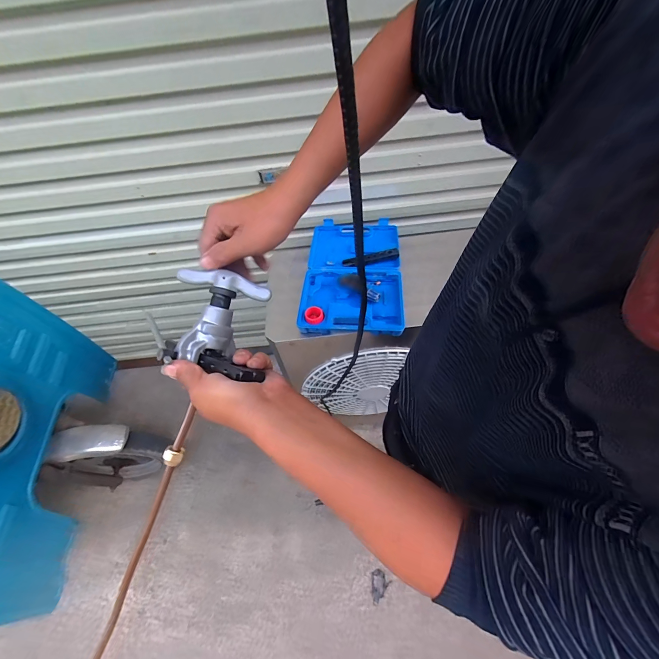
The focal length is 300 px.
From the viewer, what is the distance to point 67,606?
1.203m

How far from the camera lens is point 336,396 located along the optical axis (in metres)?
1.103

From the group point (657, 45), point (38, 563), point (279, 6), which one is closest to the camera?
point (657, 45)

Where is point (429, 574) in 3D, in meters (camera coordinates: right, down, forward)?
(0.083, 0.203, 0.250)

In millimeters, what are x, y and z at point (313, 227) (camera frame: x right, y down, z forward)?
(-58, -376, 1109)

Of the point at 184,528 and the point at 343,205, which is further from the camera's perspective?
the point at 184,528

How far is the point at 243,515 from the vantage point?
132.0 centimetres

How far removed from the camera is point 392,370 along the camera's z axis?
3.219 ft

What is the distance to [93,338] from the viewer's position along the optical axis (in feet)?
5.093

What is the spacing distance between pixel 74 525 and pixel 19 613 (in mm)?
215

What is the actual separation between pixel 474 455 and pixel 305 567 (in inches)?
47.79

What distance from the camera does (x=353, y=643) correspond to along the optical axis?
3.501 feet

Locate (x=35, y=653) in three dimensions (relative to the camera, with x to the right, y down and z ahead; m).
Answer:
(-1.114, 1.228, 1.144)

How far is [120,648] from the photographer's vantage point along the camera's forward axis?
1092mm

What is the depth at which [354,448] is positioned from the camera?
294 mm

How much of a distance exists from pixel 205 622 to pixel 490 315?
151.3 centimetres

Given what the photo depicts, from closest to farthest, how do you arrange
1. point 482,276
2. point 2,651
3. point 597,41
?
point 597,41, point 482,276, point 2,651

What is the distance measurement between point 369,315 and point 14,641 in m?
1.841

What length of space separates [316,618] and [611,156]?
1.510 m

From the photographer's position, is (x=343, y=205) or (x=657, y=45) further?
(x=343, y=205)

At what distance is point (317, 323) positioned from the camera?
793 mm

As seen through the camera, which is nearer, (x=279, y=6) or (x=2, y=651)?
(x=279, y=6)

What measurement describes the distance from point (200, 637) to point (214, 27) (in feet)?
6.062
